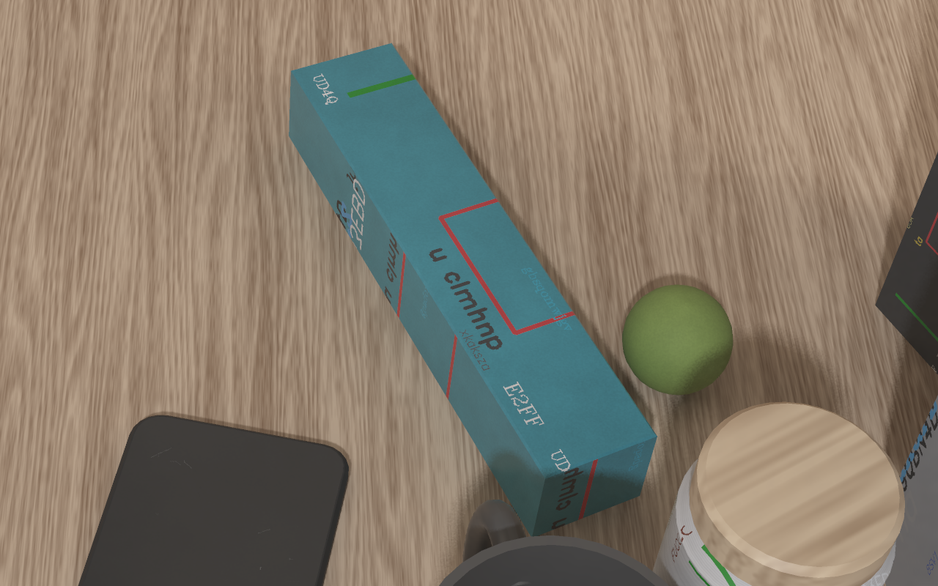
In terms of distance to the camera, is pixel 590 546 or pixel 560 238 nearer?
pixel 590 546

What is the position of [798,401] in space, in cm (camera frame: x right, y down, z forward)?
(12.1, 4.0, 69.7)

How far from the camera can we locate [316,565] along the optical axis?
2.044 ft

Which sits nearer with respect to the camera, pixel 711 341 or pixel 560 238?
pixel 711 341

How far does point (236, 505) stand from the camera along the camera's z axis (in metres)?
0.635

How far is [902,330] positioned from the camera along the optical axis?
0.720 m

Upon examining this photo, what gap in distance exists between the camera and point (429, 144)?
71.0 centimetres

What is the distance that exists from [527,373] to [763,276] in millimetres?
134

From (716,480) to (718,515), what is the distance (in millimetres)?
11

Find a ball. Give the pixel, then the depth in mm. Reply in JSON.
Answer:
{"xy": [677, 339], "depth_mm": 664}

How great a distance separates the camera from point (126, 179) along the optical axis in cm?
73.5

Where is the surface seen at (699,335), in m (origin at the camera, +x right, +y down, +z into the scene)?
(0.081, 0.015, 0.665)

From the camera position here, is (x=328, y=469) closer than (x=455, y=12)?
Yes

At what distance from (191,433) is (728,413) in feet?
0.634

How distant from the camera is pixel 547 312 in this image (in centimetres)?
66.3

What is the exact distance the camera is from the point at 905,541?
62.9cm

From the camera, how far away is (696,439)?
2.234ft

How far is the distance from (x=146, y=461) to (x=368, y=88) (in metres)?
0.175
